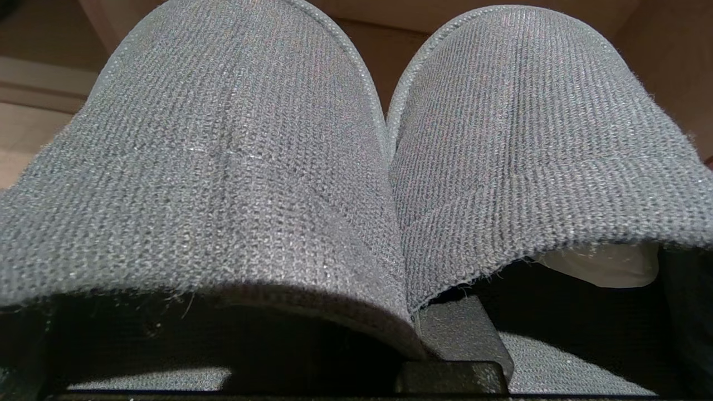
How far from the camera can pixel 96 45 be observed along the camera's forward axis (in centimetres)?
83.8

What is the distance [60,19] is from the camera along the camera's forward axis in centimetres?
86.9

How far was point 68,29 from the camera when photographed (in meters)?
0.86

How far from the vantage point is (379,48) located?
1.02m

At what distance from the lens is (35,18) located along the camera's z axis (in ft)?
2.83

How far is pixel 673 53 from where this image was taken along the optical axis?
839mm

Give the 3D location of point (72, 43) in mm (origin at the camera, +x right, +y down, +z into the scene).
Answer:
(-671, -370, 837)

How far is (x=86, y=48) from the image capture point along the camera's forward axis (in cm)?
83.3

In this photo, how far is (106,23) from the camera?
631mm
